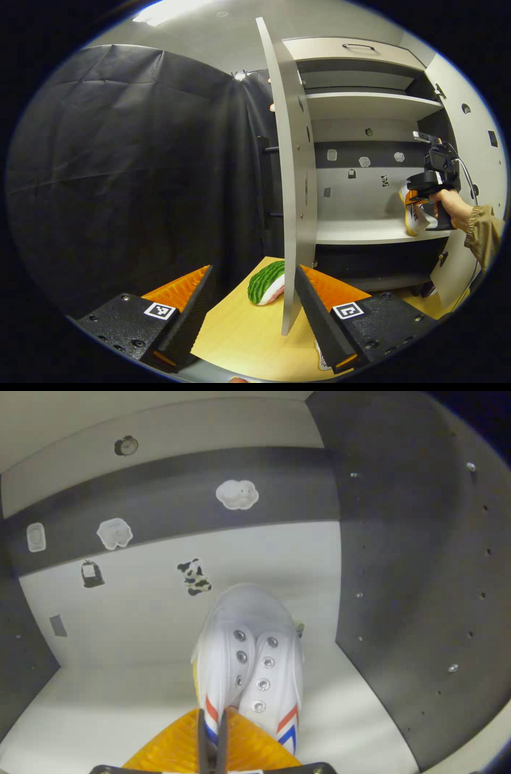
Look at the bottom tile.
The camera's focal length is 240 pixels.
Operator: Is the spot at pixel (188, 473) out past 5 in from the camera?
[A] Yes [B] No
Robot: A
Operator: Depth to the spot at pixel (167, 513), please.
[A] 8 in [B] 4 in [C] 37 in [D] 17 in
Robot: A
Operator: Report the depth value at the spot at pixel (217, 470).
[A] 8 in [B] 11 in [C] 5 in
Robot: A
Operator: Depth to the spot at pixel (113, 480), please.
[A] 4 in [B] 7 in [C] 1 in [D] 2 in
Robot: B
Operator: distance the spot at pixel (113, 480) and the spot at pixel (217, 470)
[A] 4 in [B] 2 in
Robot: A
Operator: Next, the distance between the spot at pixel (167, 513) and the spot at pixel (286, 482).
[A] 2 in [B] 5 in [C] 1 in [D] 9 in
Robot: B
